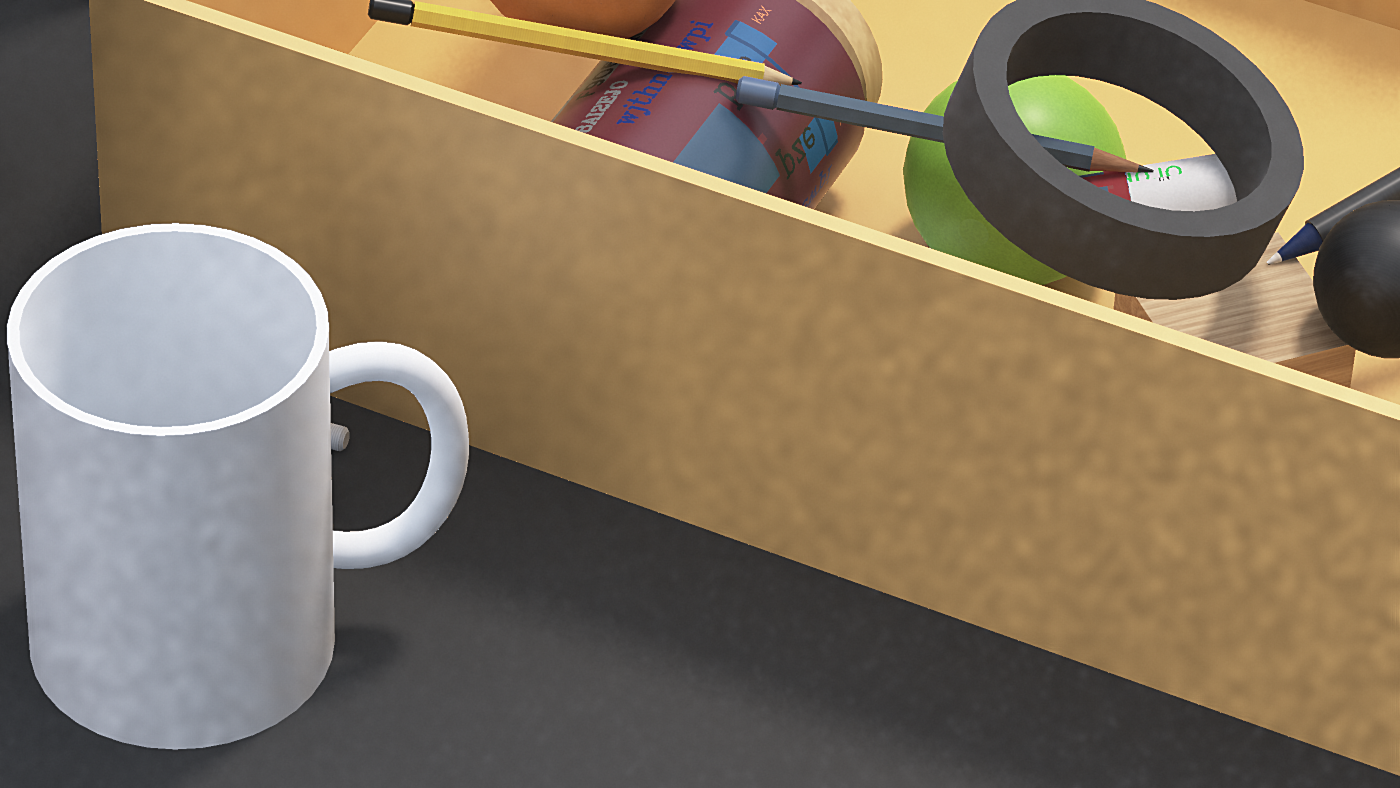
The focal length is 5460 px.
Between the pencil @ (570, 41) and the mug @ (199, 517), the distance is 21 cm.
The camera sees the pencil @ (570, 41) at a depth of 150 cm.
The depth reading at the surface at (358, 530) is 149 cm.
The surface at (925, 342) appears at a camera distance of 141 cm.
